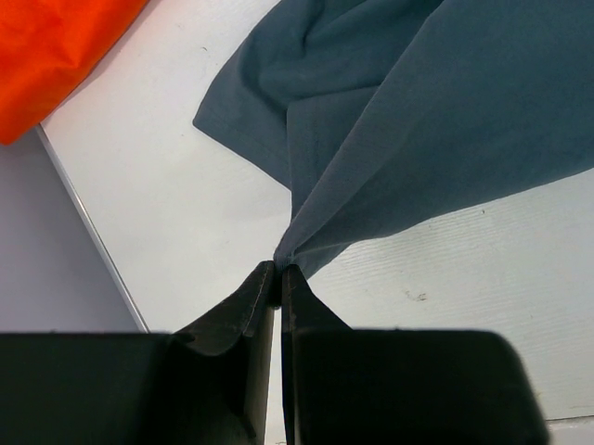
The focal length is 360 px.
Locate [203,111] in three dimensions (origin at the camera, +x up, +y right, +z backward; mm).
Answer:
(95, -73, -295)

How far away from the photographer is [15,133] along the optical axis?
0.334m

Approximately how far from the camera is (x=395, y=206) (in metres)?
0.249

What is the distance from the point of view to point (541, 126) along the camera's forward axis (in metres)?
0.225

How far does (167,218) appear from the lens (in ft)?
1.144

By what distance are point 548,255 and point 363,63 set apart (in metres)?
0.195

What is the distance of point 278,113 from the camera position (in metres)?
0.272

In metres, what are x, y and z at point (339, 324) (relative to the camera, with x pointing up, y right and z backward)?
(-0.022, 0.011, -0.084)

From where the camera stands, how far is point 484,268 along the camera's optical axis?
0.282 metres

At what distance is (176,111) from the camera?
0.312 m

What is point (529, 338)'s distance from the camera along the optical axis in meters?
0.287

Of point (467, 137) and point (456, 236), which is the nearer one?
point (467, 137)

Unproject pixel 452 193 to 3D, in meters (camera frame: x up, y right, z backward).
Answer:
(0.024, 0.109, -0.247)

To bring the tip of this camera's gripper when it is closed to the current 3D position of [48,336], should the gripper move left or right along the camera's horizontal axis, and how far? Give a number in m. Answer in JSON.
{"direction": "left", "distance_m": 0.018}

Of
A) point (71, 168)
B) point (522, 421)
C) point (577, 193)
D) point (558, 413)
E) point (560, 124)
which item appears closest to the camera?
point (522, 421)

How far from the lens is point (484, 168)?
238mm

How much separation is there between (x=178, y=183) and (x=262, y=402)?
0.289 meters

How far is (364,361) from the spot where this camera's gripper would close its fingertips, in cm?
11.8

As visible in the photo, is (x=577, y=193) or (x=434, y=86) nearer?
(x=434, y=86)

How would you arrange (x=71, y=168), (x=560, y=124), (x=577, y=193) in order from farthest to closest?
(x=71, y=168) → (x=577, y=193) → (x=560, y=124)

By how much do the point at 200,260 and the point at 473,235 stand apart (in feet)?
0.794

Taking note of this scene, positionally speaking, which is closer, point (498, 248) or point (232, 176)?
point (498, 248)

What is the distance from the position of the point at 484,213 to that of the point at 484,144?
0.059m

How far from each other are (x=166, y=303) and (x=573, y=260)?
36.3 centimetres

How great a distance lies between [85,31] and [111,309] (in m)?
0.288

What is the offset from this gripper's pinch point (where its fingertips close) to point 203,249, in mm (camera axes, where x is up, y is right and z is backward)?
(-4, -80, -199)

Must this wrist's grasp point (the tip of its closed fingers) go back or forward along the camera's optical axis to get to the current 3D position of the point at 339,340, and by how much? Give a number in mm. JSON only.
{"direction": "back", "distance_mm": 116}
